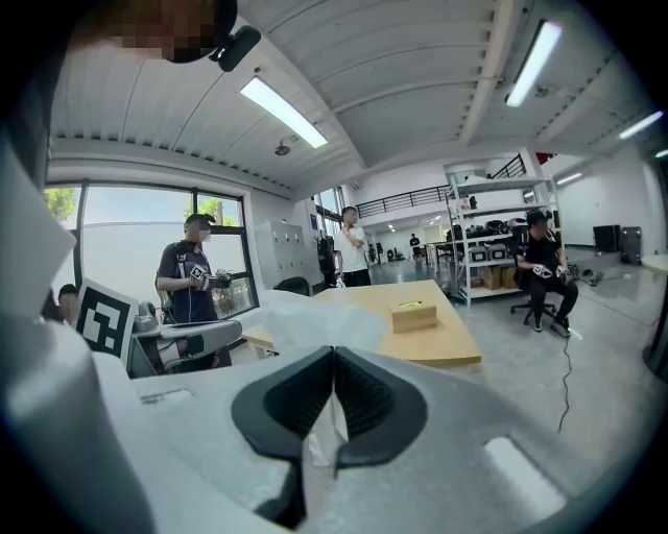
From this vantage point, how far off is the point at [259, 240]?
I'd say 8.1 feet.
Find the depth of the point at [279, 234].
Approximately 8.1 feet.
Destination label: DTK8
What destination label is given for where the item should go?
The destination label is DTK8.
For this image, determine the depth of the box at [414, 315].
Around 1.6 feet.
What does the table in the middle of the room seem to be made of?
Light-coloured wood
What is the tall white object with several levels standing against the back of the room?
It is a shelving unit with things stored on it.
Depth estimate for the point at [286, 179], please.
9.4 feet or so.
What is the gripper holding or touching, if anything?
The gripper seems to have a thin, pale, translucent piece of material between its black jaws.
